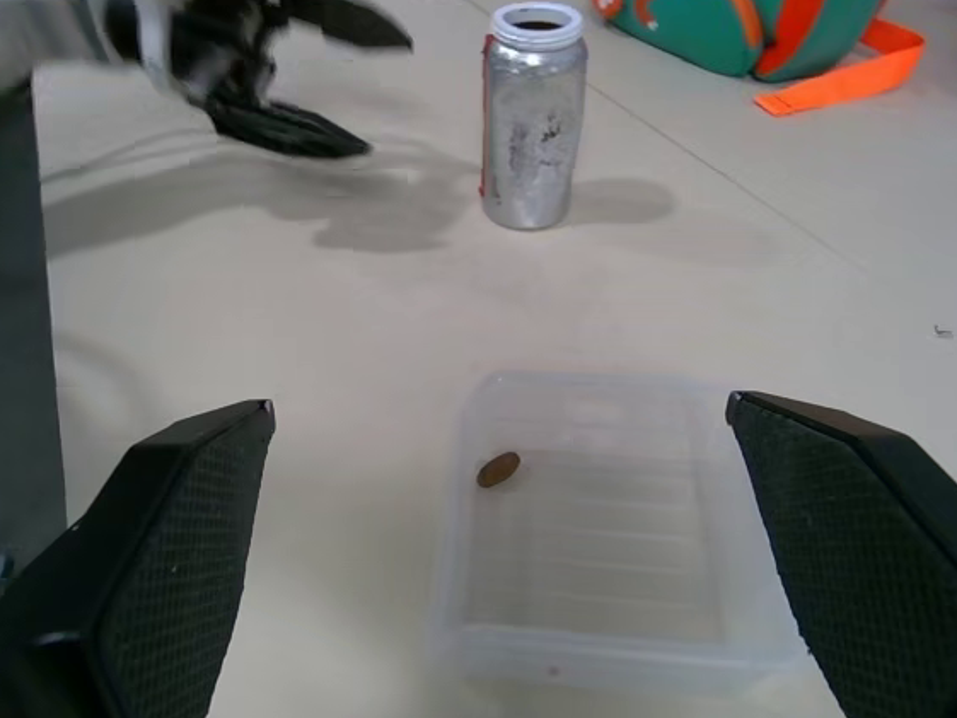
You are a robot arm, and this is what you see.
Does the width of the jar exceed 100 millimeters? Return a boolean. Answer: false
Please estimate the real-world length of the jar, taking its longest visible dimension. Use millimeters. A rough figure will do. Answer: 112
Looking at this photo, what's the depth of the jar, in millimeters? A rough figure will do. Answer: 333
